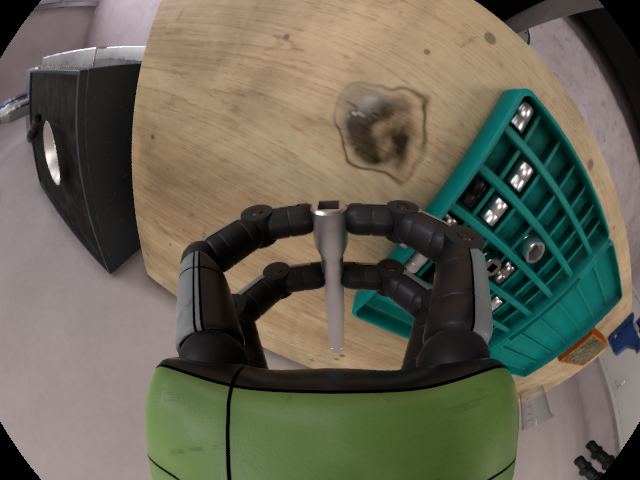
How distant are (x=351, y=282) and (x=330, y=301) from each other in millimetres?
22

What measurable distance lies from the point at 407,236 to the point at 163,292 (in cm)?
54.8

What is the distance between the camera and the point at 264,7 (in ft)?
0.394

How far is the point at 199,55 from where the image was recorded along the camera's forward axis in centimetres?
15.5

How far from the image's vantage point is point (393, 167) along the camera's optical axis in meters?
0.187

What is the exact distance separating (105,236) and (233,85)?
0.433 meters

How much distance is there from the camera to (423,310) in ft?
0.302

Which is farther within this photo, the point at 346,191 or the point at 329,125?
the point at 346,191

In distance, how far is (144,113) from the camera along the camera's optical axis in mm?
203

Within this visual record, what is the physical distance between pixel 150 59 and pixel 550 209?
510mm

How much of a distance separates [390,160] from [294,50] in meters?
0.135

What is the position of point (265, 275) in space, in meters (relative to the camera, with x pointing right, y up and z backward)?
(-0.030, -0.020, -0.120)

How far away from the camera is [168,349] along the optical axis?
0.347m

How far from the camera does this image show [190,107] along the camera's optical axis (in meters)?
0.192

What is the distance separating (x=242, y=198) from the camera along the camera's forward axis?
0.245m

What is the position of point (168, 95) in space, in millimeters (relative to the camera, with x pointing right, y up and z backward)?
(-185, 177, -185)

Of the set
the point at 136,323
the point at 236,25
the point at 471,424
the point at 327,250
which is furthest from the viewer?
the point at 136,323

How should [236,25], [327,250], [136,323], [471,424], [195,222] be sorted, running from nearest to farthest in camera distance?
[471,424]
[327,250]
[236,25]
[195,222]
[136,323]

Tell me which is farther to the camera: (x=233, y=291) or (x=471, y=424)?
(x=233, y=291)

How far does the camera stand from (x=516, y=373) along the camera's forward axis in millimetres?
284

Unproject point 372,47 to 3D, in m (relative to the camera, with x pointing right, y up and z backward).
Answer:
(0.044, 0.160, -0.132)

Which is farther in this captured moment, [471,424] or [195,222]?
[195,222]

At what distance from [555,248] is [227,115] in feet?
1.283
